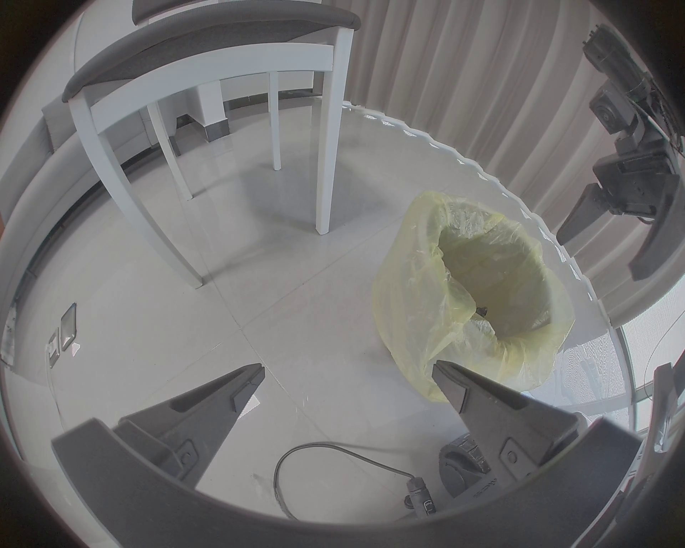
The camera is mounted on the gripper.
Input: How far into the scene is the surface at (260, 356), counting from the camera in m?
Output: 0.312
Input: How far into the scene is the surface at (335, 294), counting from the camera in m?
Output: 0.397
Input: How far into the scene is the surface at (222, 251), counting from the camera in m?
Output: 0.407
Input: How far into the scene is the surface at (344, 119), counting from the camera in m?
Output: 1.043
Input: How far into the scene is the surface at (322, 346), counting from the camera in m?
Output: 0.339
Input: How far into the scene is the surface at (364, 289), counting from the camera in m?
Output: 0.412
